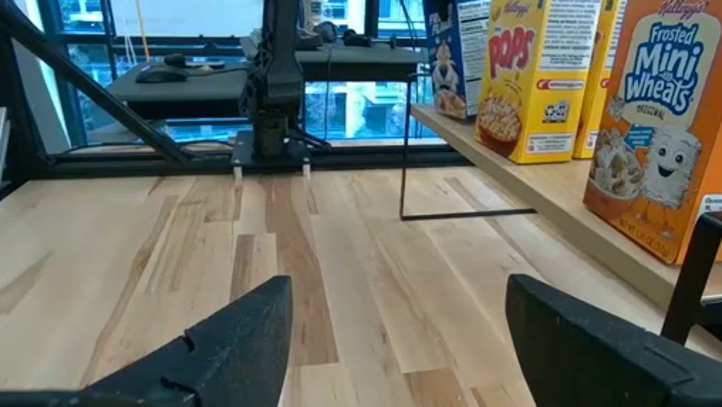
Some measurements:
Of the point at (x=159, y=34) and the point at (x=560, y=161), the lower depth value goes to the point at (x=560, y=161).
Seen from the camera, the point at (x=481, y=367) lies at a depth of 34.5 centimeters.
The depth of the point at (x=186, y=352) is 6.8 centimeters.
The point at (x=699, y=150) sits 18.2 centimeters from the camera.
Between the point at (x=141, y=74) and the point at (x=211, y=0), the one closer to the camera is the point at (x=141, y=74).
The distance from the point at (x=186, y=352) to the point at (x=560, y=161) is 32.2 centimeters.
